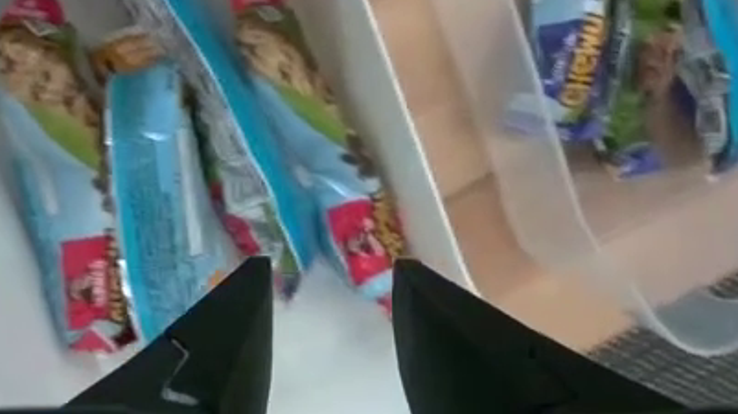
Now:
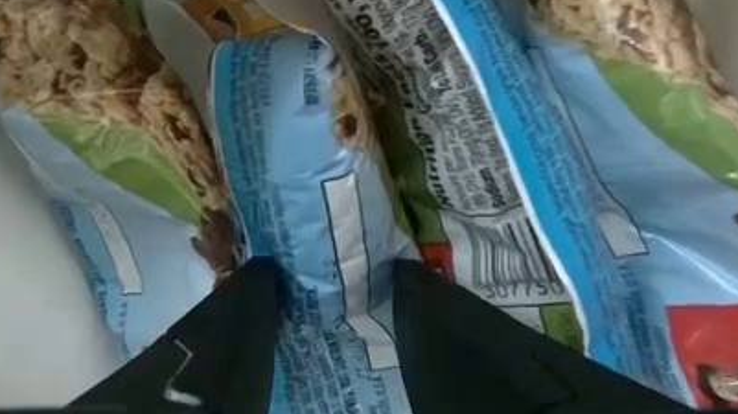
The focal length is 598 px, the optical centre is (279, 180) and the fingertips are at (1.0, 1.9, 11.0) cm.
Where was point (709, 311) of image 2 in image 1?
[341, 208]
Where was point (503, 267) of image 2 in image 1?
[244, 189]
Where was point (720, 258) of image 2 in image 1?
[339, 179]
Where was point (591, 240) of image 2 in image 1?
[287, 178]
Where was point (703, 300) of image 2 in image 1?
[337, 203]
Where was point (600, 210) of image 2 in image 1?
[293, 163]
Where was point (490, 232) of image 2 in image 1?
[236, 169]
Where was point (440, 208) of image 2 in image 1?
[215, 162]
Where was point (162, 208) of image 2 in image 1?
[78, 156]
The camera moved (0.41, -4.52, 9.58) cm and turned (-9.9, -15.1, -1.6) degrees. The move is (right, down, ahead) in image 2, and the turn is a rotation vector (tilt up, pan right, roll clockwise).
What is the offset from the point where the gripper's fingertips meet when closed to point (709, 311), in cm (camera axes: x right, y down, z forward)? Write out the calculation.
Same point in image 1: (341, 208)
Lens distortion: small
Corrected for the turn = (341, 208) rotated by (9.9, 15.1, 1.6) degrees = (511, 106)
Shift in y = 106 − 311 = -205 px
Pixels from centre = 106 − 180 = -74 px
Depth = (focal length × move down − pixels from centre × move ahead) / shift = (598 × (-4.52) − (-74) × 9.58) / (-205) = (-2702.96 − (-708.92)) / (-205) = -1994.04 / (-205) = 9.7 cm
Right of the camera = (x − centre x) × depth / focal length = (709 − 279) × 9.7 / 598 = 7.0 cm
Down from the camera = (y − centre y) × depth / focal length = (311 − 180) × 9.7 / 598 = 2.1 cm
From the fingertips = (right, down, depth) − fingertips = (7.0, 2.1, 9.7) − (1.0, 1.9, 11.0) = (6.0, 0.2, -1.3) cm
Between the fingers? no
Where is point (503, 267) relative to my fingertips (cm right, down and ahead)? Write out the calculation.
Same point in image 1: (244, 189)
Lens distortion: small
Corrected for the turn = (244, 189) rotated by (9.9, 15.1, 1.6) degrees = (406, 85)
Shift in y = 85 − 267 = -182 px
Pixels from centre = 85 − 180 = -95 px
Depth = (focal length × move down − pixels from centre × move ahead) / shift = (598 × (-4.52) − (-95) × 9.58) / (-182) = (-2702.96 − (-910.1)) / (-182) = -1792.86 / (-182) = 9.9 cm
Right of the camera = (x − centre x) × depth / focal length = (503 − 279) × 9.9 / 598 = 3.7 cm
Down from the camera = (y − centre y) × depth / focal length = (267 − 180) × 9.9 / 598 = 1.4 cm
From the fingertips = (right, down, depth) − fingertips = (3.7, 1.4, 9.9) − (1.0, 1.9, 11.0) = (2.7, -0.5, -1.1) cm
Between the fingers? maybe
